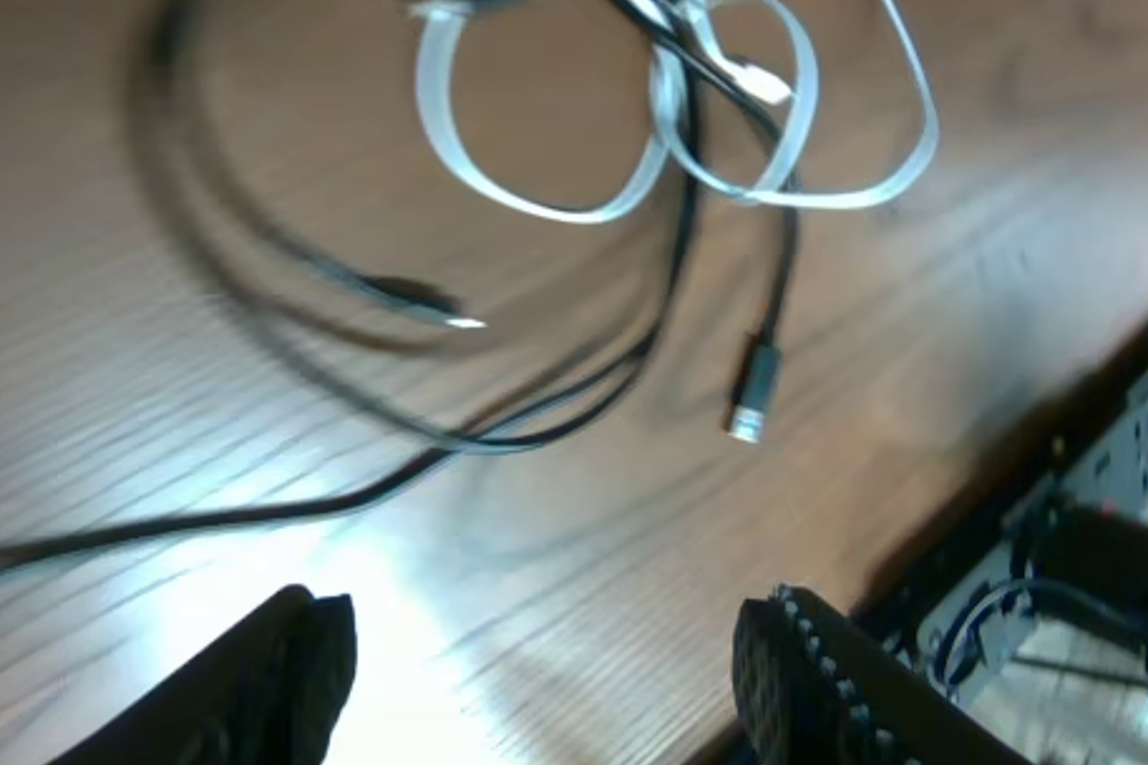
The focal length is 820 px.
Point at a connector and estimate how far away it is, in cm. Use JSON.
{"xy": [761, 361], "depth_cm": 33.3}
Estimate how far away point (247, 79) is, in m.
0.229
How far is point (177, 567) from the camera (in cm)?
24.0
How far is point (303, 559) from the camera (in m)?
0.259
